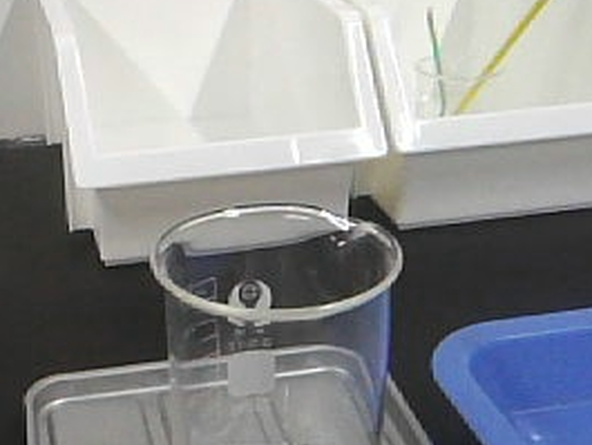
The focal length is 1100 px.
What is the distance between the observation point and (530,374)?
43.2 centimetres

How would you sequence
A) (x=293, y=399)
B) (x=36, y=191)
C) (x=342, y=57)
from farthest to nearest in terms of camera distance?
1. (x=36, y=191)
2. (x=342, y=57)
3. (x=293, y=399)

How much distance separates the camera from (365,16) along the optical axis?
1.862ft

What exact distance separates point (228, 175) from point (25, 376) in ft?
0.455

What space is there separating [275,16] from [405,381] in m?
0.278

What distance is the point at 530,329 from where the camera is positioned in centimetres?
43.1

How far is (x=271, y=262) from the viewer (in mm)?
370

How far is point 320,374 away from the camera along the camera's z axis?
0.322 m

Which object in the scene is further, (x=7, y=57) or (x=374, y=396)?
(x=7, y=57)

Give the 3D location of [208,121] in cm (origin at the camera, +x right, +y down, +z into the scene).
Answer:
(-5.8, -6.7, 73.3)

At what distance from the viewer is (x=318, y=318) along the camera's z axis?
311mm

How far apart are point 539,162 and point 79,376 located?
10.98 inches

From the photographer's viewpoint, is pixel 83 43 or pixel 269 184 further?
pixel 83 43

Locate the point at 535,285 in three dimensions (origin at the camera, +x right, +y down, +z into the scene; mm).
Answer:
(113, 30, 537)

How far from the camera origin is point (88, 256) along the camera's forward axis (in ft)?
1.846

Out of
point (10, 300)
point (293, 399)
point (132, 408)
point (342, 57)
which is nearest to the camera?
point (293, 399)

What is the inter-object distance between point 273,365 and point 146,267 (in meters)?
0.245

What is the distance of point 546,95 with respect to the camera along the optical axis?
67.0 cm

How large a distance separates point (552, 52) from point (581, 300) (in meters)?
0.194

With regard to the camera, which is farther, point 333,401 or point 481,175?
point 481,175

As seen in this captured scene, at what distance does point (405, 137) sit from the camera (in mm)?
548

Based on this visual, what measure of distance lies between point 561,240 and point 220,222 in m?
0.272

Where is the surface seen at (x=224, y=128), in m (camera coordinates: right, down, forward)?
(-0.047, -0.061, 0.718)
